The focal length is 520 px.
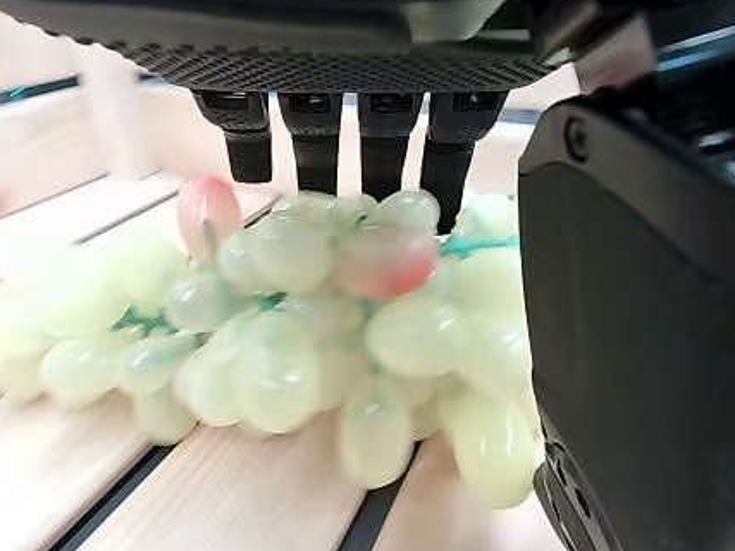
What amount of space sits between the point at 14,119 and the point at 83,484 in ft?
0.81

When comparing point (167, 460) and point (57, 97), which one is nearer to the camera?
point (167, 460)

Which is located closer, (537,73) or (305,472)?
(537,73)

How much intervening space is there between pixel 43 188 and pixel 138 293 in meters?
0.21

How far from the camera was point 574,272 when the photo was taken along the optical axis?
67 millimetres

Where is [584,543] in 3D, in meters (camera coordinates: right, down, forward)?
(0.034, 0.041, 0.085)

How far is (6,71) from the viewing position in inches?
11.22

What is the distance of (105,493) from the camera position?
14.7 cm

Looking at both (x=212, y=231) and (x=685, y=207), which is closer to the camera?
(x=685, y=207)

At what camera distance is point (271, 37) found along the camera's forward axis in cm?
5.9

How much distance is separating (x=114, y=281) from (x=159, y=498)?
66 mm

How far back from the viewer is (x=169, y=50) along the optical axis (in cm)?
6.6

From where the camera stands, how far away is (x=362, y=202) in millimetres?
151

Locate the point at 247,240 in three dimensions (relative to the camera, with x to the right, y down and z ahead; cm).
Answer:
(-3.3, -1.0, 13.9)

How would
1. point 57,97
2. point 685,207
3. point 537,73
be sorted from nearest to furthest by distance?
point 685,207
point 537,73
point 57,97

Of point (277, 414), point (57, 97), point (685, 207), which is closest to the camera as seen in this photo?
point (685, 207)

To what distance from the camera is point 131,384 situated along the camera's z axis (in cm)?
14.8

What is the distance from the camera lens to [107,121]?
33.4 cm

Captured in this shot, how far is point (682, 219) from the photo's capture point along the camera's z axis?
0.158 ft

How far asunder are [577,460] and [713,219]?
0.150 ft

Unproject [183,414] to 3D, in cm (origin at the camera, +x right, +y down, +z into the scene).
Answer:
(-5.6, 4.2, 15.7)

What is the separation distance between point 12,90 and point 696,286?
356mm
